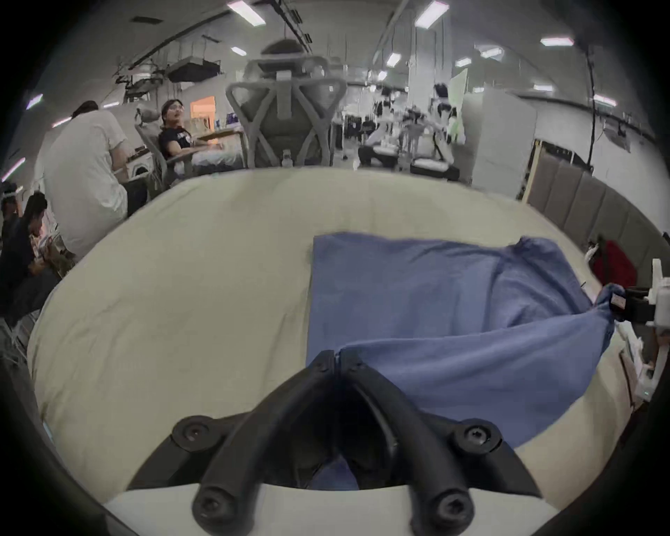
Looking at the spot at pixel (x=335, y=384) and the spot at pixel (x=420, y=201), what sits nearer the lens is the spot at pixel (x=335, y=384).
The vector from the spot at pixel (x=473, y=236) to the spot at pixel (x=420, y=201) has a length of 199 mm.
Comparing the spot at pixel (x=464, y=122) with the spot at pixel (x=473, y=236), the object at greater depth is the spot at pixel (x=464, y=122).
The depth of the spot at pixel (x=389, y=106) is 2455 mm.
